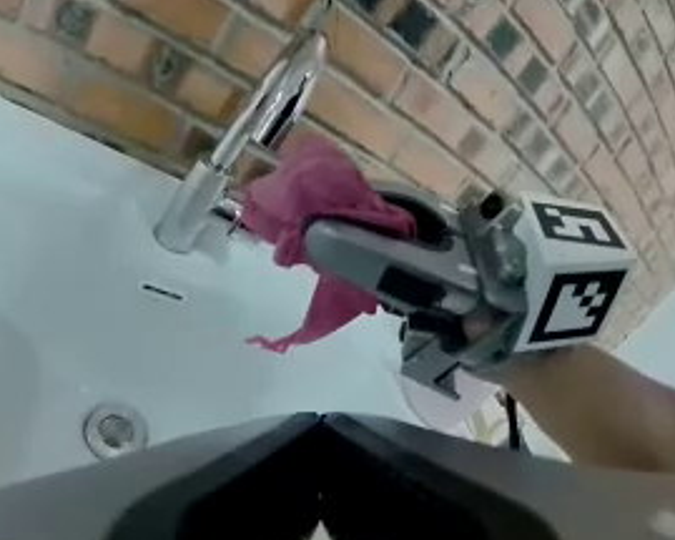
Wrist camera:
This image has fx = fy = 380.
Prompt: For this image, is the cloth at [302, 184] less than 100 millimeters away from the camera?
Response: no

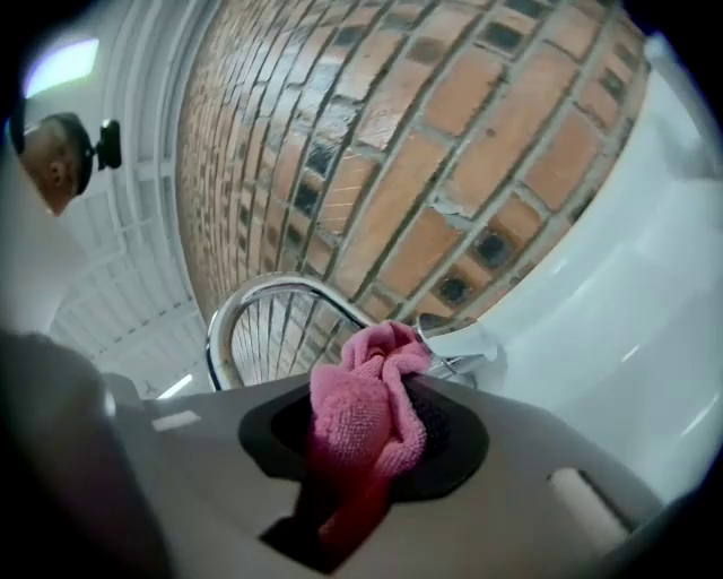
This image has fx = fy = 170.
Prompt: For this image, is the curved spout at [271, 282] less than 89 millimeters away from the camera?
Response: no

